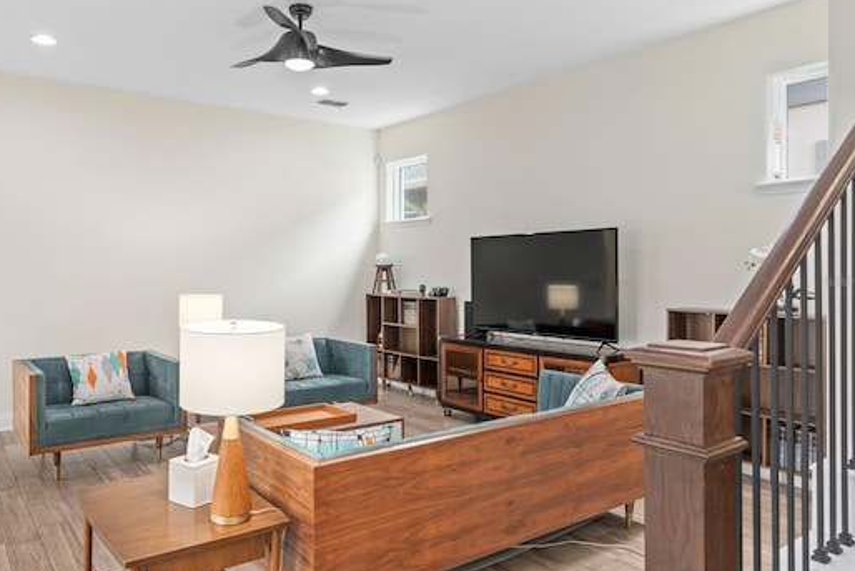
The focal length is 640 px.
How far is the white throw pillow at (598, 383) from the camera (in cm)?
326.2
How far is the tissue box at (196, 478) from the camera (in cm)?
234.0
